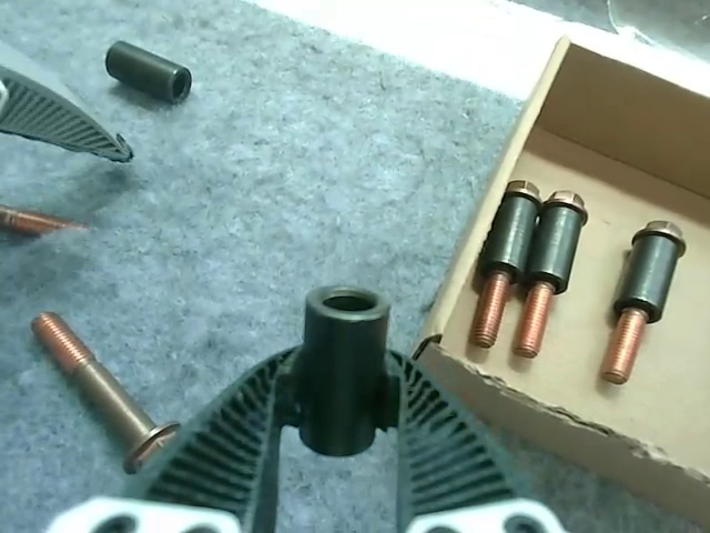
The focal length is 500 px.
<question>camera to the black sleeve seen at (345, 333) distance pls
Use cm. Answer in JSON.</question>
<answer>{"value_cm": 10.5}</answer>
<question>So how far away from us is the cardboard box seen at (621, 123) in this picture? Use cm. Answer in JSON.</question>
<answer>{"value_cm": 23.4}</answer>
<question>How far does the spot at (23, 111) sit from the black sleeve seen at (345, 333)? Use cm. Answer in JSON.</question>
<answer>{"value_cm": 14.1}</answer>
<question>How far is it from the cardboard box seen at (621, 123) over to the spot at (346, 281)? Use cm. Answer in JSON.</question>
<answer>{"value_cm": 14.9}</answer>
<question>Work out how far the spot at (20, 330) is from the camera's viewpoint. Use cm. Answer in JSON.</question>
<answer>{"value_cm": 18.4}</answer>
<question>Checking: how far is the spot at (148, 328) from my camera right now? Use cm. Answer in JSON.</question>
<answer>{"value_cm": 19.0}</answer>
